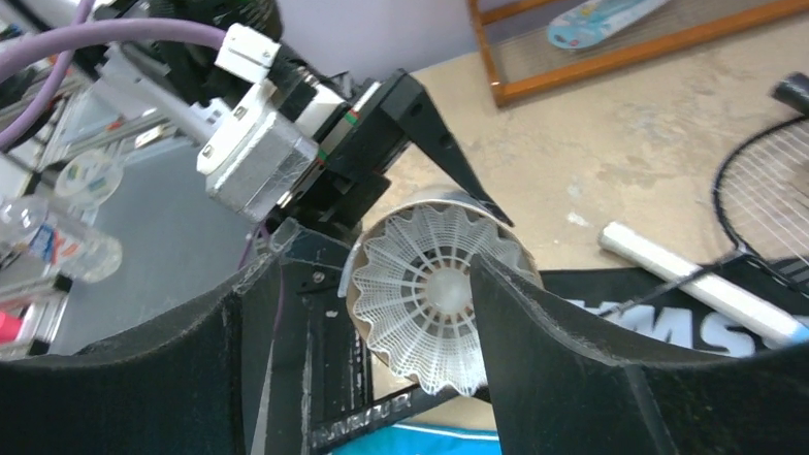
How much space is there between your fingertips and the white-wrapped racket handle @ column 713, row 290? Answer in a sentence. The distance separating the white-wrapped racket handle @ column 713, row 290 from the fingertips is 14.5in.
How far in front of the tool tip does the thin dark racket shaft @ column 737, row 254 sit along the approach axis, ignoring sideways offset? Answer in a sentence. Along where the gripper points, the separation between its tips and the thin dark racket shaft @ column 737, row 254 is 5.1in.
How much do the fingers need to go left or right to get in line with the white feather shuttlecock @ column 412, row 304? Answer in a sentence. With respect to the gripper tips, the lateral displacement of the white feather shuttlecock @ column 412, row 304 is 0.5in to the right.
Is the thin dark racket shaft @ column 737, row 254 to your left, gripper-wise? no
